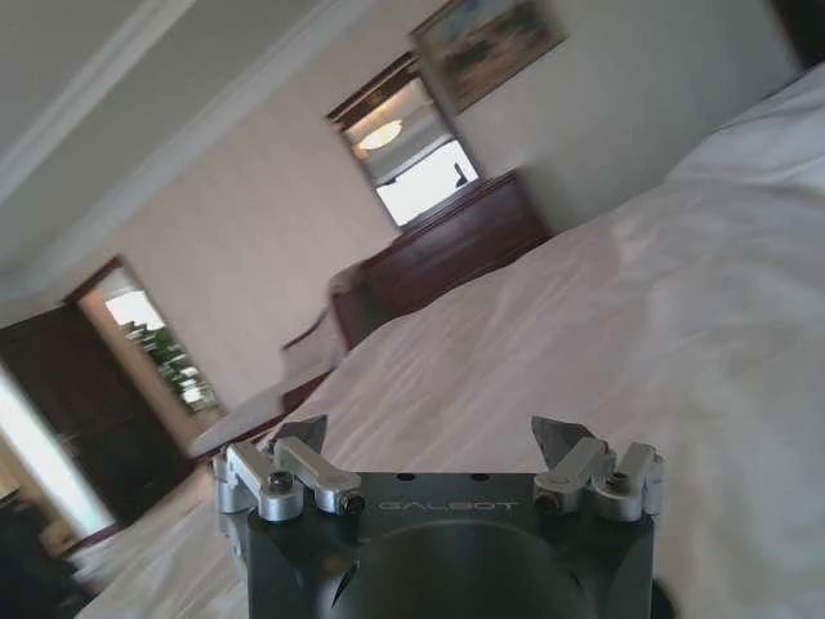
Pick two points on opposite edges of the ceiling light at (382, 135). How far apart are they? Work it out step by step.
True size ≈ 31.9 cm
Edges: (362, 149), (401, 124)
Apparent size = sqrt((401 - 362)^2 + (149 - 124)^2) = 46 px
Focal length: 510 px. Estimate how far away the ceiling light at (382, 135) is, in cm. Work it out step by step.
Distance from the camera = focal length * true size / apparent size = 510 * 31.9 / 46 = 353.7 cm
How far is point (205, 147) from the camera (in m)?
3.817
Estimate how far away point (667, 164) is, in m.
3.062
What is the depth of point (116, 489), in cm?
421.6
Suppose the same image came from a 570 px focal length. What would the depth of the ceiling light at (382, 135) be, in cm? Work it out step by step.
Distance from the camera = focal length * true size / apparent size = 570 * 31.9 / 46 = 395.3 cm
